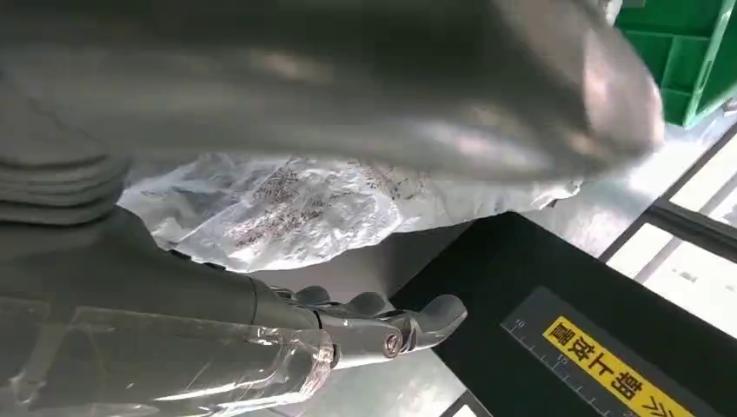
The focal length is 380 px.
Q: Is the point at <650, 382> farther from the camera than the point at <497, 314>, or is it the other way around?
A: the point at <497, 314>
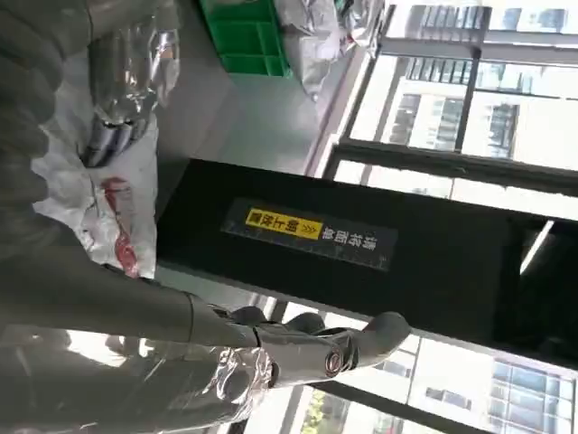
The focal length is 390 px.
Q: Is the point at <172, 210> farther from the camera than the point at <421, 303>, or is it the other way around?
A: the point at <172, 210>
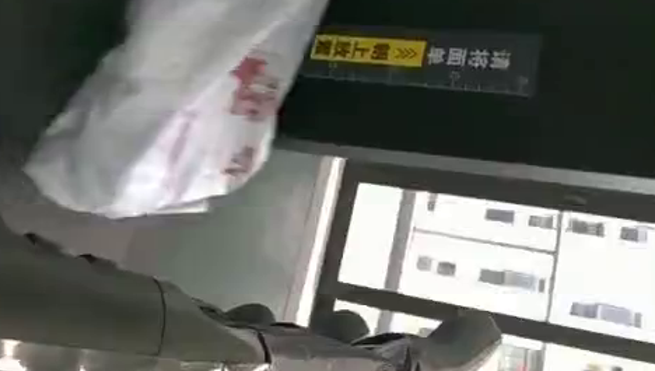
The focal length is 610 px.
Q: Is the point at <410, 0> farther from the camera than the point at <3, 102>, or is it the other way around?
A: the point at <410, 0>
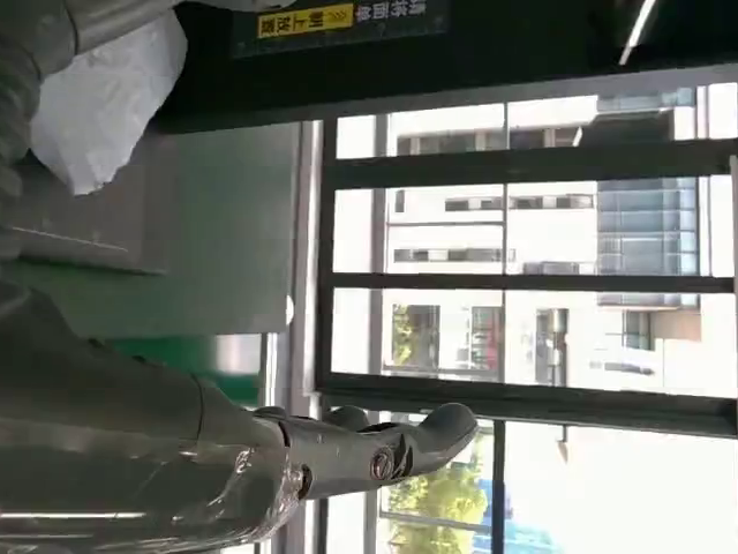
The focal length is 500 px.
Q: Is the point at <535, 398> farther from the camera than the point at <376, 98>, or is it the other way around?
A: the point at <535, 398>
